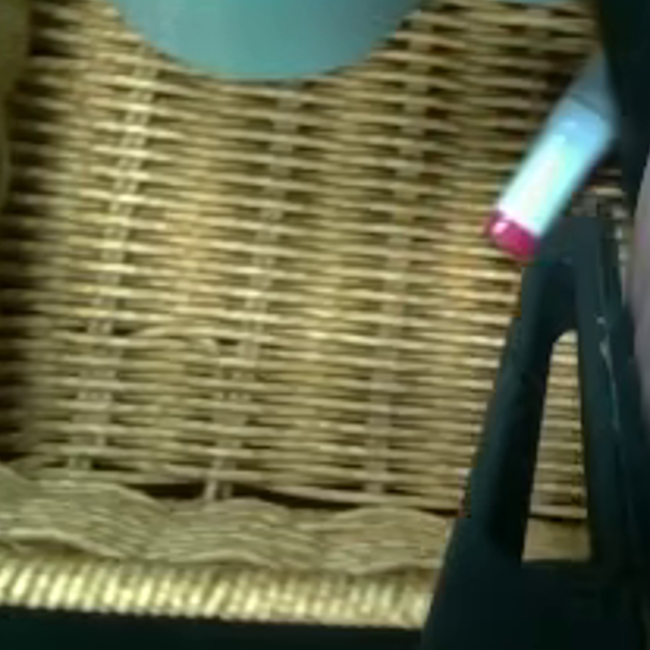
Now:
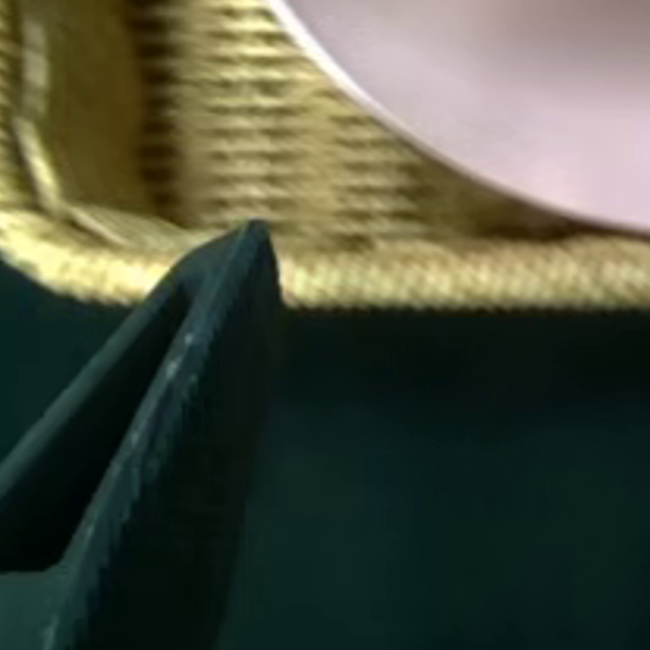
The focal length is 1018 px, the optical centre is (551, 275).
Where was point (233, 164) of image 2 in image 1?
[79, 399]
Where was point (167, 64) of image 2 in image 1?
[24, 296]
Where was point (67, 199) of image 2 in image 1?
out of view
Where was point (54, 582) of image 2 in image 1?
on the gripper
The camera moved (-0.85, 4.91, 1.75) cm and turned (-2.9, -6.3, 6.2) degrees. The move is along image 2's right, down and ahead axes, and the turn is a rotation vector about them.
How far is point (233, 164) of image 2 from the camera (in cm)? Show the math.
Match in image 1: (79, 399)
Lens distortion: small
With the camera's turn undone = (79, 399) rotated by (2.9, 6.3, -6.2) degrees = (223, 385)
Shift in y = 385 - 164 = 221 px
Pixels from centre = 385 - 275 = 110 px
Depth = (focal length * move down - pixels from centre * move ahead) / shift = (1018 * 4.91 - 110 * 1.75) / 221 = (4998.38 - 192.5) / 221 = 4805.88 / 221 = 21.7 cm
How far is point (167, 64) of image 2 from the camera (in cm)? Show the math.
Match in image 1: (24, 296)
Lens distortion: small
With the camera's turn undone = (24, 296) rotated by (2.9, 6.3, -6.2) degrees = (161, 293)
Shift in y = 293 - 64 = 229 px
Pixels from centre = 293 - 275 = 18 px
Depth = (focal length * move down - pixels from centre * move ahead) / shift = (1018 * 4.91 - 18 * 1.75) / 229 = (4998.38 - 31.5) / 229 = 4966.88 / 229 = 21.7 cm
